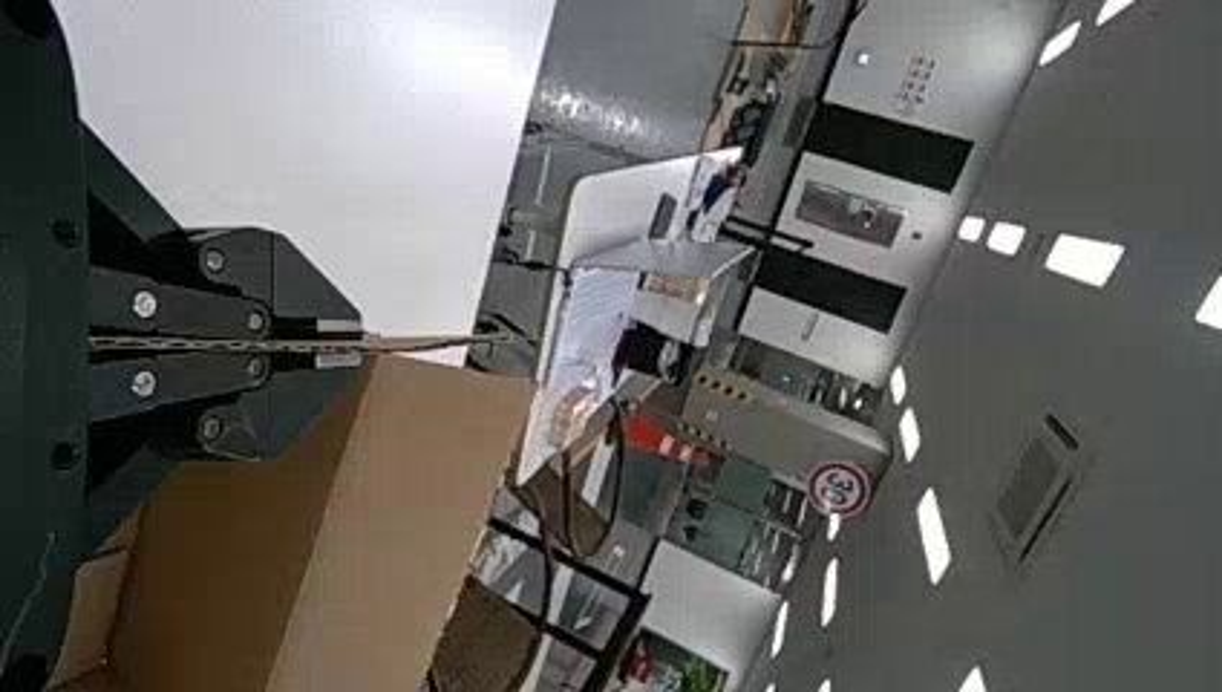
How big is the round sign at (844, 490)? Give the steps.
Physical span ≈ 41.9 cm
Opposite edges: (811, 490), (868, 490)
Span in pixels = 868 − 811 = 57 px
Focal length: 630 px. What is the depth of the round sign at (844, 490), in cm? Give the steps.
Depth = focal length × physical span / span in pixels = 630 × 41.9 / 57 = 463.1 cm
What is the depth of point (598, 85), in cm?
276.9
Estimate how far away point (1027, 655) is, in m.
3.156
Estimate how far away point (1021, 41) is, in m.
8.443
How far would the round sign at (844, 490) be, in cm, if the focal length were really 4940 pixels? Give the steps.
Depth = focal length × physical span / span in pixels = 4940 × 41.9 / 57 = 3631.3 cm
